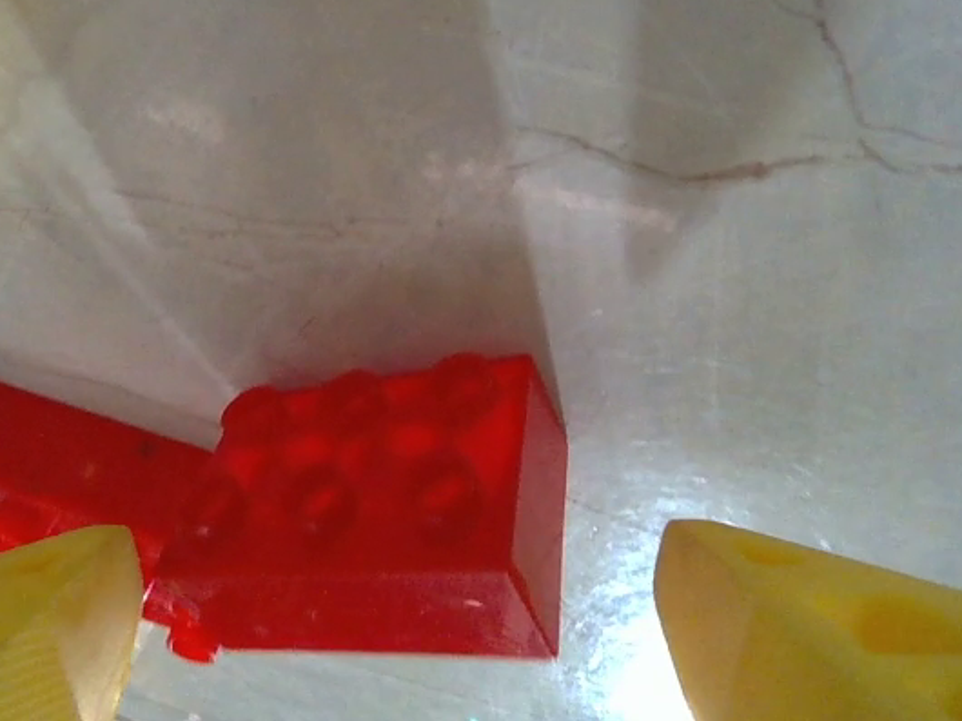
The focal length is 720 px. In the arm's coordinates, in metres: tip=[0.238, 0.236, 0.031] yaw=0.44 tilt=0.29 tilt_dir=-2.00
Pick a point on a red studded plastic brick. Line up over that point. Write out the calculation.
Red studded plastic brick: at (394, 516)
Going straight down, the gripper lands at: (395, 560)
Error right in the picture ≈ 0.001 m
Error up in the picture ≈ 0.013 m
Picture right, in the arm's axes = (cos(yaw), sin(yaw)) = (cos(0.44), sin(0.44)) = (0.905, 0.426)
Picture up, in the arm's axes = (-sin(yaw), cos(yaw)) = (-0.426, 0.905)
Move = error right × picture right + error up × picture up = 0.001 × (0.905, 0.426) + 0.013 × (-0.426, 0.905) = (-0.005, 0.012) m
Target = tip + move = (0.238, 0.236) + (-0.005, 0.012) = (0.233, 0.248) m
Distance to move = √((-0.005)² + 0.012²) = 0.013 m
Lined up to begin with (within 0.02 m)? 0.013 < 0.02, so yes
